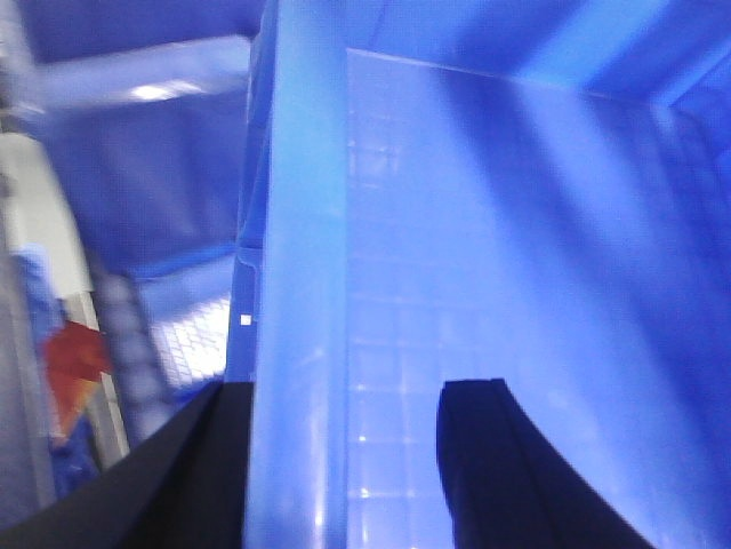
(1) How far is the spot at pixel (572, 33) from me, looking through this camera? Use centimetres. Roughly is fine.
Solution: I'd estimate 34 centimetres.
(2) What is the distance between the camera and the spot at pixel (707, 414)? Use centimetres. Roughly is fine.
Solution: Approximately 31 centimetres.
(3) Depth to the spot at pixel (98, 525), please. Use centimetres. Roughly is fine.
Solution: Approximately 7 centimetres.
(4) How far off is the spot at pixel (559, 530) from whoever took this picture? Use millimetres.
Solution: 71 millimetres from the camera.
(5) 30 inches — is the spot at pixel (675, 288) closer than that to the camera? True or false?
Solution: true
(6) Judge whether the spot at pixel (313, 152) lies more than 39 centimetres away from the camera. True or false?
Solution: false
